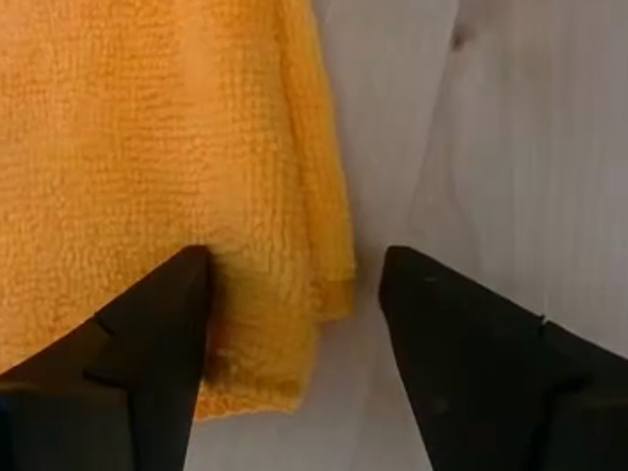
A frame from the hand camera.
* **the towel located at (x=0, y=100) from gripper fingertips:** 6.7 cm
